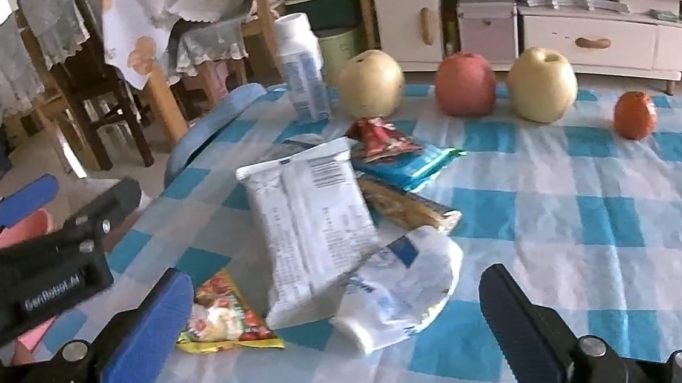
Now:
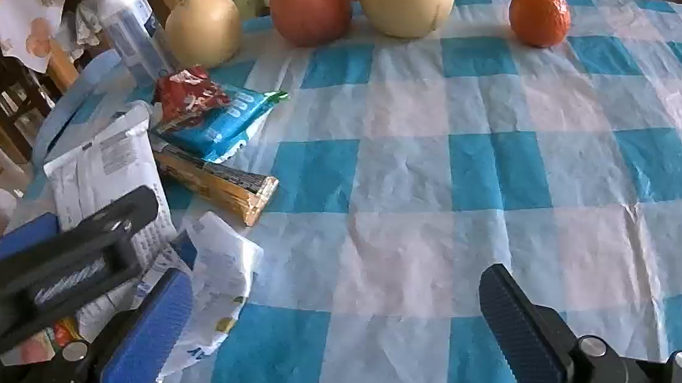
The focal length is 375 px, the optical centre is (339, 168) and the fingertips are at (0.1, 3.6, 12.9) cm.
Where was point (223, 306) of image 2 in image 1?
[434, 295]
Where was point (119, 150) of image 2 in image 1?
[330, 170]
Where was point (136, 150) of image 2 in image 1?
[346, 173]
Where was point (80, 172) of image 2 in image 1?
[286, 181]
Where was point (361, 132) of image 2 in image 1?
[517, 187]
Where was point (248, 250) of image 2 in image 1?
[458, 255]
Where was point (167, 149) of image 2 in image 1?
[365, 177]
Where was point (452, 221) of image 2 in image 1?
[583, 250]
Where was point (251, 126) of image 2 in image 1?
[438, 170]
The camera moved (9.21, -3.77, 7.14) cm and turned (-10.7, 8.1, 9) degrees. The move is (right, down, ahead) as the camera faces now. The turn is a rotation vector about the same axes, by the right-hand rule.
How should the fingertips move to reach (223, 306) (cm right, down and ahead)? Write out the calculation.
In image 1: (434, 295)
Lens distortion: too large to triangulate
Depth by eye ≈ 17.1 cm
Right of the camera ≈ -5.7 cm
Down from the camera ≈ 6.8 cm
Offset = (right, down, depth) - fingertips = (-5.7, 6.8, 17.1) - (0.1, 3.6, 12.9) = (-5.8, 3.2, 4.2) cm
Would the fingertips close on that exact spot? no
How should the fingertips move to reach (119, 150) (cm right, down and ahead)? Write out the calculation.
In image 1: (330, 170)
Lens distortion: too large to triangulate
Depth by eye ≈ 21.5 cm
Right of the camera ≈ -14.4 cm
Down from the camera ≈ -1.2 cm
Offset = (right, down, depth) - fingertips = (-14.4, -1.2, 21.5) - (0.1, 3.6, 12.9) = (-14.5, -4.8, 8.6) cm
Would the fingertips close on that exact spot? no
